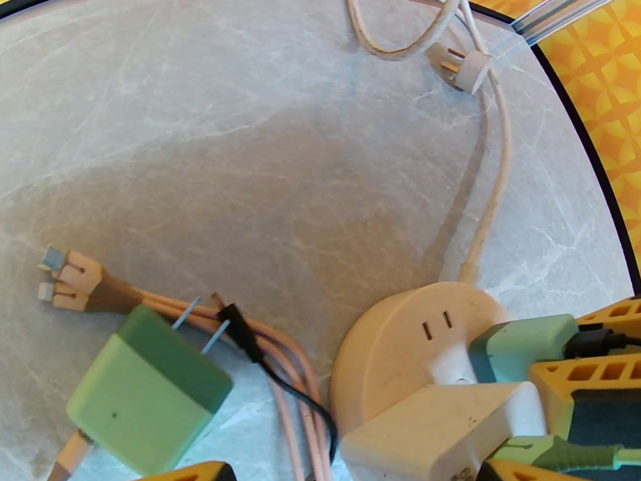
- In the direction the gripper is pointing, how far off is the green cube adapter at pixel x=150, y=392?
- around 19 millimeters
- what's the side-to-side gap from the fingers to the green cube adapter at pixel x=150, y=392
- left by 53 millimeters
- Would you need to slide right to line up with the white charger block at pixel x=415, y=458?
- yes
